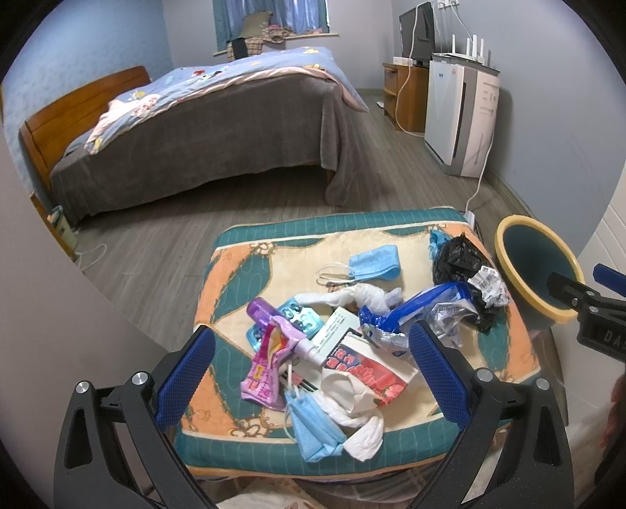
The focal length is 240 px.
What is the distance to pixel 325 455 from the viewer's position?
176mm

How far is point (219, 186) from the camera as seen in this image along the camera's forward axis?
107.9 cm

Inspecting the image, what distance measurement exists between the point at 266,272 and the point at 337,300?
13.4 centimetres

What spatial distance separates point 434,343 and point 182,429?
32.1 centimetres

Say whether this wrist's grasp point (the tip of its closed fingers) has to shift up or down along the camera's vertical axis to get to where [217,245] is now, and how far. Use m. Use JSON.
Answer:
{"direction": "up", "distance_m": 0.061}

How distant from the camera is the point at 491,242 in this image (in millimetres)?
694

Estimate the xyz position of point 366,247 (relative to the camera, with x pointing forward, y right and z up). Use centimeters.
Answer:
(41.0, 9.1, 2.0)

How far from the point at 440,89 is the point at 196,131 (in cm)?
113.2

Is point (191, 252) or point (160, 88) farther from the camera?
point (160, 88)

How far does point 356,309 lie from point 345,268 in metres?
0.077

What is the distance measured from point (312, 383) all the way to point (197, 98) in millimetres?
945

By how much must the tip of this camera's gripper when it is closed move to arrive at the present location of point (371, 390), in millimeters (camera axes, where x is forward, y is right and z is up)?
(75, 57, -93)

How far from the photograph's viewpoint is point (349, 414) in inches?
8.19

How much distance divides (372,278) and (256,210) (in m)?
0.674

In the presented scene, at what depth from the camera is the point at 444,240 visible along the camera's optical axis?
35.3cm

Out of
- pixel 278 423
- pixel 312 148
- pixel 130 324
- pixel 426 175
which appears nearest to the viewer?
pixel 278 423

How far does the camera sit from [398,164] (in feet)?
3.595

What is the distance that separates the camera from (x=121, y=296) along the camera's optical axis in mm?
678

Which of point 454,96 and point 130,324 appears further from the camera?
point 454,96

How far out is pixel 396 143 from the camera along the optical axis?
129.1 cm

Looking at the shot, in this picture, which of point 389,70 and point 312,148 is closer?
point 312,148

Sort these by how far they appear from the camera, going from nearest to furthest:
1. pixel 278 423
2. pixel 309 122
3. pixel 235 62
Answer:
pixel 278 423, pixel 309 122, pixel 235 62

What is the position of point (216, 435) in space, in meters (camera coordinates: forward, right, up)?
(0.220, -0.119, -0.217)

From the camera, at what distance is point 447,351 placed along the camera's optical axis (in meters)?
0.077

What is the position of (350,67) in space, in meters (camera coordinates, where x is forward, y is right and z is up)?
(2.315, 0.474, 2.430)

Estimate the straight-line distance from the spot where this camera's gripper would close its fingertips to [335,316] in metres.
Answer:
0.186

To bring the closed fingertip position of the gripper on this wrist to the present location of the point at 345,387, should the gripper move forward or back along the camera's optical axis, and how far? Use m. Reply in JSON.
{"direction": "forward", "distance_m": 0.084}
